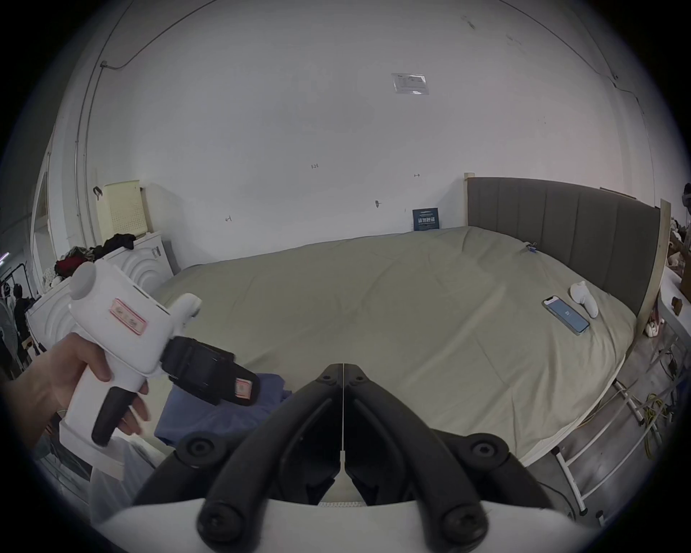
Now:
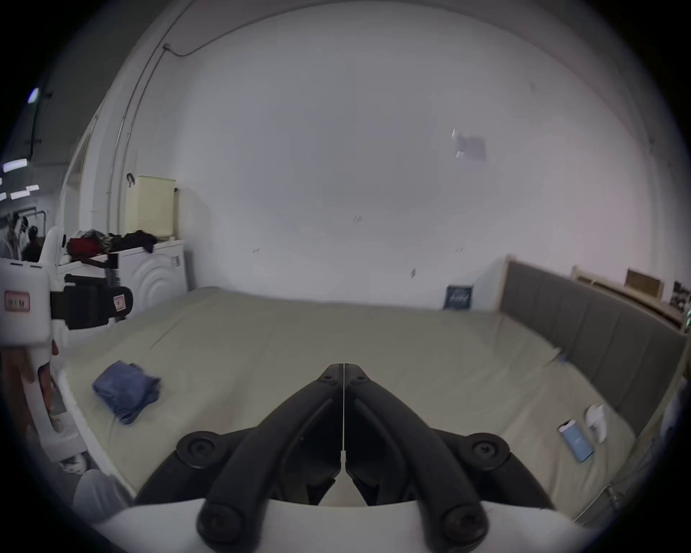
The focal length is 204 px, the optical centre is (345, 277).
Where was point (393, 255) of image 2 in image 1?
[354, 191]
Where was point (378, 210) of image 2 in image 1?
[332, 154]
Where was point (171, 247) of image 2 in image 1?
[150, 240]
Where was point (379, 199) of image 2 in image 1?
[331, 143]
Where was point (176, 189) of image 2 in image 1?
[141, 188]
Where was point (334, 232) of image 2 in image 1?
[295, 182]
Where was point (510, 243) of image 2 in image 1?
[466, 163]
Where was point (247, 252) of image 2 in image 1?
[220, 223]
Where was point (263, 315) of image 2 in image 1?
[245, 270]
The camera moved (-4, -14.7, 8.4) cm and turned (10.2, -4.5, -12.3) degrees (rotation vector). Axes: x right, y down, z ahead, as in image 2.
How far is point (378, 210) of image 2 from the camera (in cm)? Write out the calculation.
Same point in image 1: (332, 154)
Lens distortion: too large to triangulate
Depth by eye ≈ 109.0 cm
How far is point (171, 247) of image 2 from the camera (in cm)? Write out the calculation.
Same point in image 1: (150, 240)
Lens distortion: too large to triangulate
Depth by eye ≈ 105.3 cm
